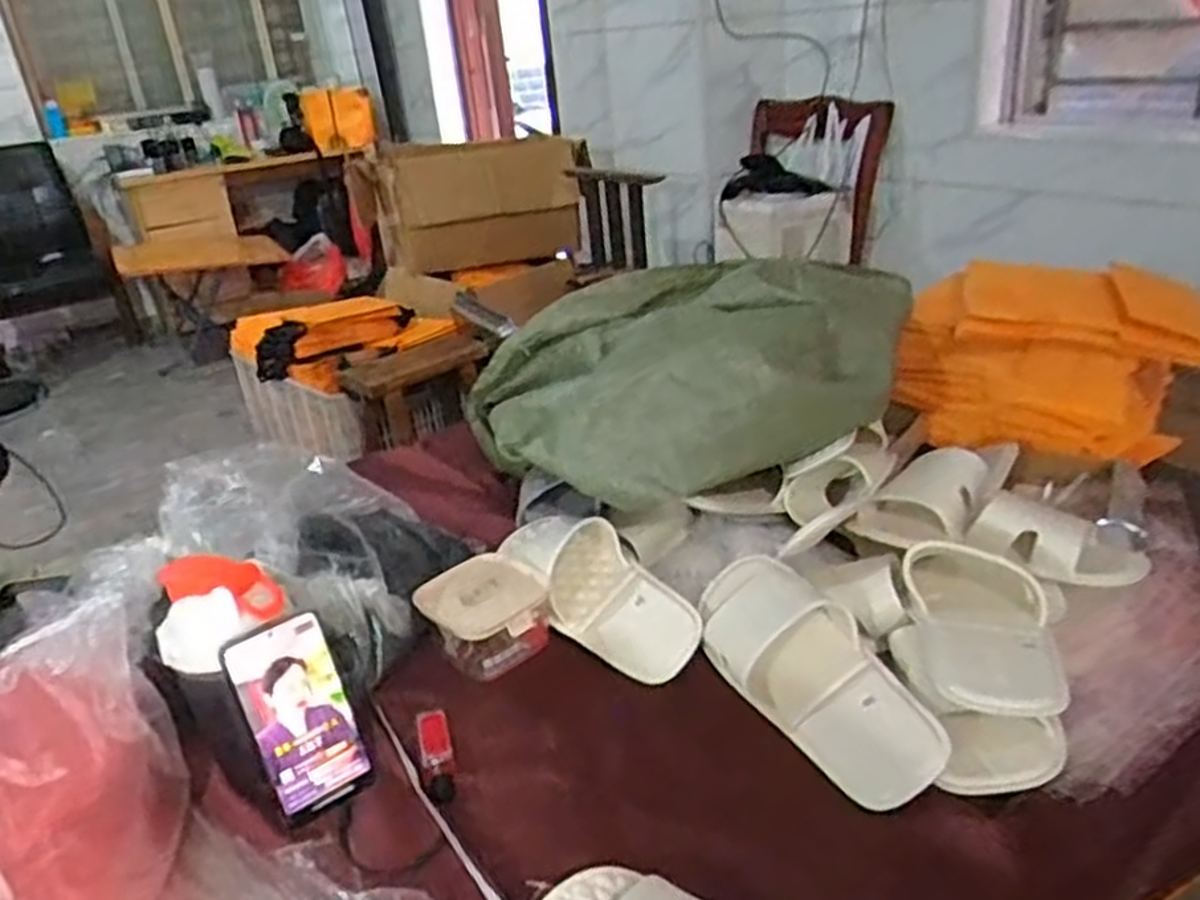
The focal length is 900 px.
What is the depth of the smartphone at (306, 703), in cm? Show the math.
Edges: (261, 626), (334, 802)
True size across the line of sight: about 14.7 cm
Size in pixels = sqrt((334 - 261)^2 + (802 - 626)^2) = 191 px
Distance = focal length * true size / size in pixels = 900 * 14.7 / 191 = 69.3 cm
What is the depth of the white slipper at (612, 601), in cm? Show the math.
Edges: (528, 523), (680, 672)
True size across the line of sight: about 21.7 cm
Size in pixels = sqrt((680 - 528)^2 + (672 - 523)^2) = 213 px
Distance = focal length * true size / size in pixels = 900 * 21.7 / 213 = 91.7 cm
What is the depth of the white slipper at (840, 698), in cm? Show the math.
Edges: (716, 576), (928, 787)
True size across the line of sight: about 25.7 cm
Size in pixels = sqrt((928 - 716)^2 + (787 - 576)^2) = 299 px
Distance = focal length * true size / size in pixels = 900 * 25.7 / 299 = 77.4 cm
